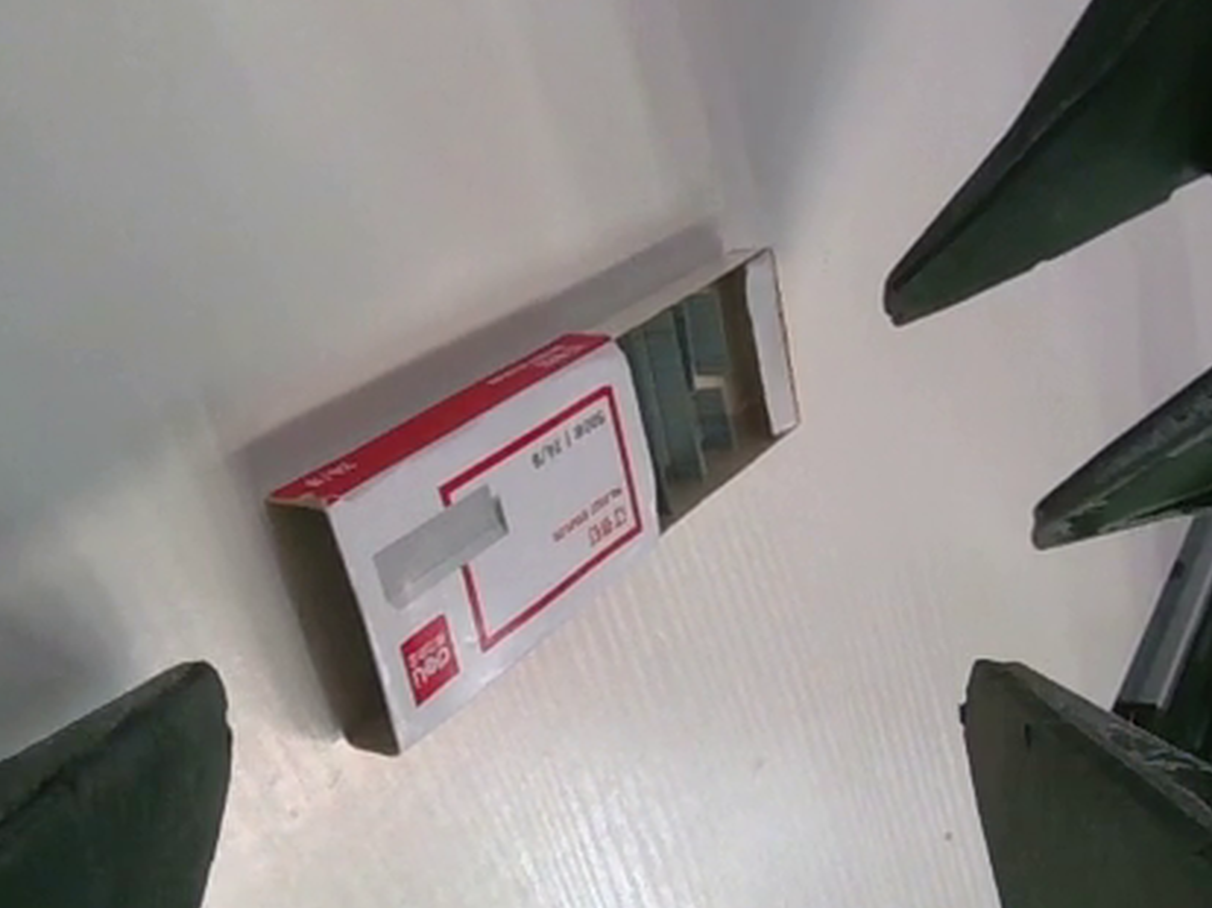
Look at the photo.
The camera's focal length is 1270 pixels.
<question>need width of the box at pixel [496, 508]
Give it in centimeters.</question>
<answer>roughly 4.0 centimeters</answer>
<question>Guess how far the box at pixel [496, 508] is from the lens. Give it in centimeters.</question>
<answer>The camera is 19.0 centimeters from the box at pixel [496, 508].</answer>
